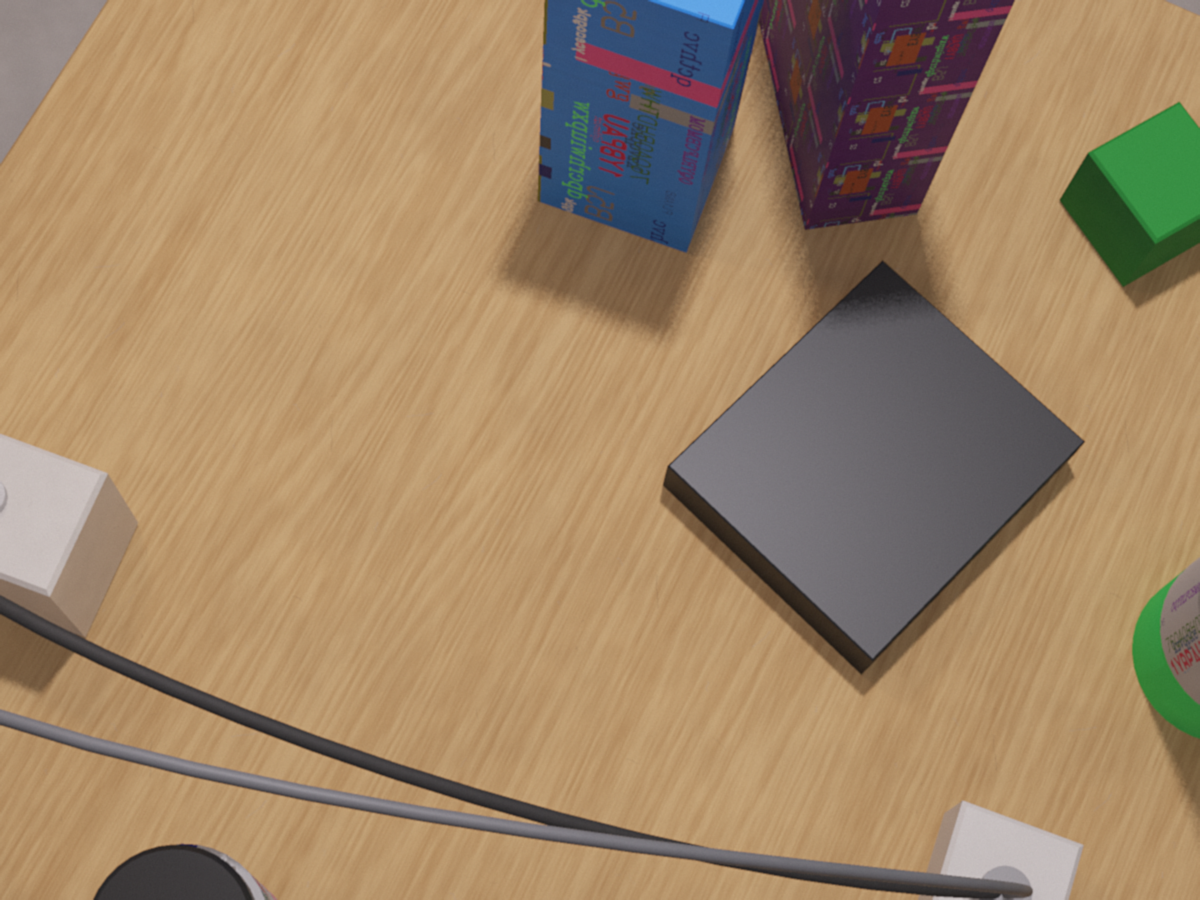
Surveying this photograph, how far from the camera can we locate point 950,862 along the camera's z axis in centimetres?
79.5

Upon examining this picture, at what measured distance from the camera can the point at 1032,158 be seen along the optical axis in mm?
942

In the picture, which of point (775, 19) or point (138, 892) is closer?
point (138, 892)

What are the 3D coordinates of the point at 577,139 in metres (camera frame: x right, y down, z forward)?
(-0.010, -0.133, 0.851)

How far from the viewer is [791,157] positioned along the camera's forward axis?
0.93 m

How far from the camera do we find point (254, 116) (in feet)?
3.05

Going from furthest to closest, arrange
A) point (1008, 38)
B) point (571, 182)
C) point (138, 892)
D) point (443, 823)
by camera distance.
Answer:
1. point (1008, 38)
2. point (571, 182)
3. point (138, 892)
4. point (443, 823)

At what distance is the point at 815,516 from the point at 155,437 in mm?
293

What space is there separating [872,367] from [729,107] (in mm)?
130

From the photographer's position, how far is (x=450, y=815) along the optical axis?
563 mm

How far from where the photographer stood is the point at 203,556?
862mm

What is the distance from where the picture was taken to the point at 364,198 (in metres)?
0.92

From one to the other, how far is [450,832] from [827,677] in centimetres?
17.5

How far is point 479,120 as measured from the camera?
3.068ft

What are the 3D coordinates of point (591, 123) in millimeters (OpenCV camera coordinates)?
(-4, -137, 834)

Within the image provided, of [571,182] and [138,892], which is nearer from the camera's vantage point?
[138,892]

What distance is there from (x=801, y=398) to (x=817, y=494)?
0.145 feet

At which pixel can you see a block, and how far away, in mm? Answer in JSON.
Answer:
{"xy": [1140, 194], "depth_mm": 881}
